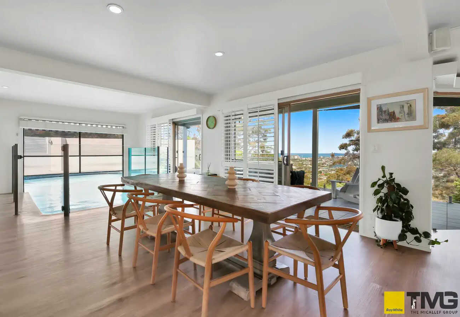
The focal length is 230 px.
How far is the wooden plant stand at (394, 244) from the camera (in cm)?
260.7
